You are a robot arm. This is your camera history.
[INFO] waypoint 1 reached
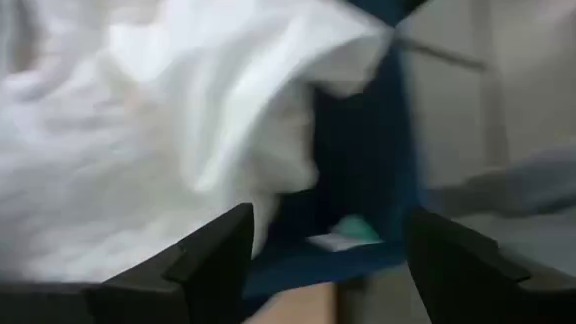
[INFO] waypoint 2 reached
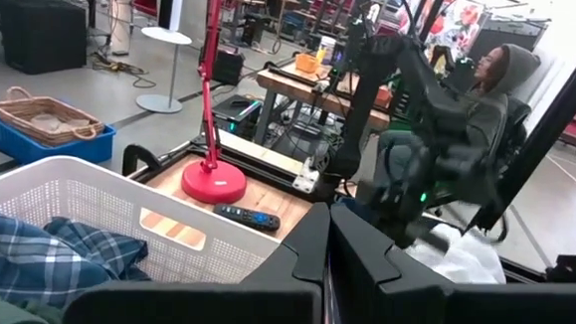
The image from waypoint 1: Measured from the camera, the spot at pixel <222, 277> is 76 millimeters away.
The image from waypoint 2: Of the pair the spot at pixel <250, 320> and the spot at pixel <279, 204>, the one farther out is the spot at pixel <279, 204>.
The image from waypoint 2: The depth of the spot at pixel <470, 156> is 409 millimeters.
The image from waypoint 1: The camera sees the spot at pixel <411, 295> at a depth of 374 millimeters.
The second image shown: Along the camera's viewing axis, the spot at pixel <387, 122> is 1746 millimeters out.
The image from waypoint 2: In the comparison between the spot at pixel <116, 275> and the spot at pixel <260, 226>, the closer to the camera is the spot at pixel <116, 275>.
